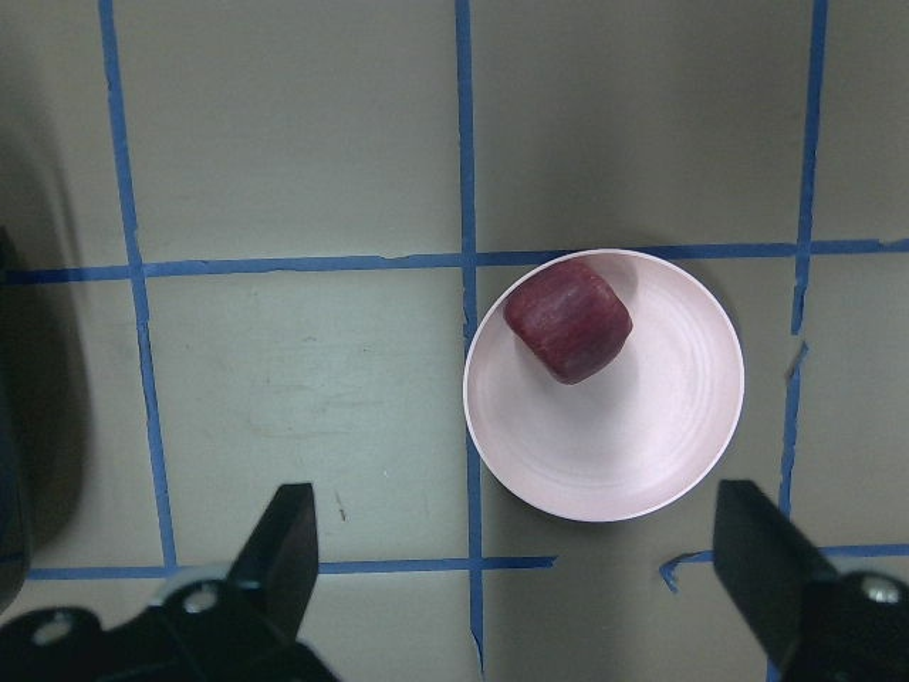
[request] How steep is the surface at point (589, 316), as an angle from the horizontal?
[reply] 12°
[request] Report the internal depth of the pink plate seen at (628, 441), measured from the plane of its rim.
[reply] 2.2 cm
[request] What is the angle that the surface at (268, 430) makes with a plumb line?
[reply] 90°
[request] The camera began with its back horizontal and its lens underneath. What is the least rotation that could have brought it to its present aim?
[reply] 11°
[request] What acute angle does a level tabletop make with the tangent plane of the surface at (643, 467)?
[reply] 23°
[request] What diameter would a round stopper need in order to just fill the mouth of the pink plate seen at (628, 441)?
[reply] 18.6 cm
